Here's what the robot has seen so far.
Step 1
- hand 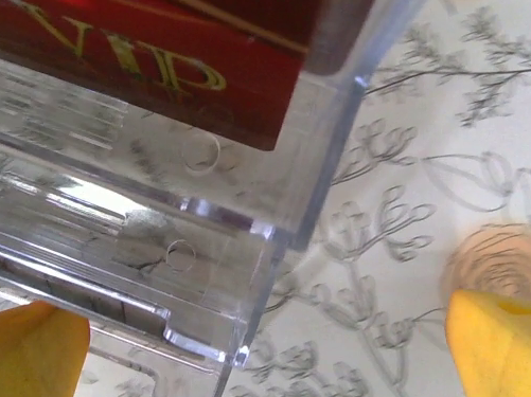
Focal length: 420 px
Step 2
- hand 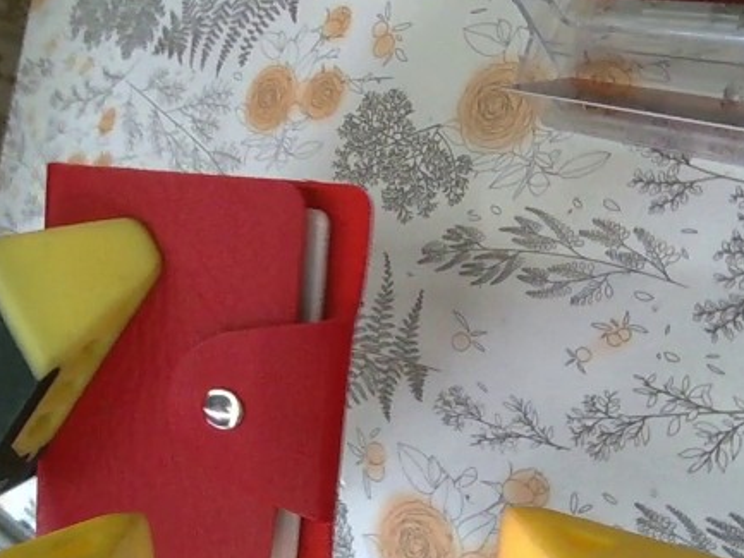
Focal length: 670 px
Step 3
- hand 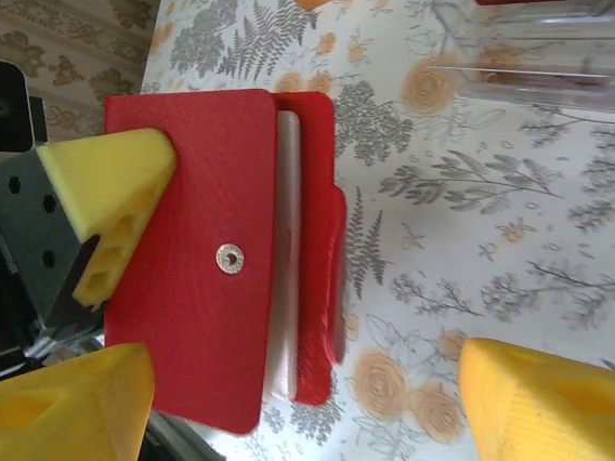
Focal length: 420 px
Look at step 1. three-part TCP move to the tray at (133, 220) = 0.04 meters left, 0.00 meters up and 0.03 meters forward
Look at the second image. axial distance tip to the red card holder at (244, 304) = 0.07 meters
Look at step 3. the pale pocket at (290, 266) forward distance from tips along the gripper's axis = 0.04 meters
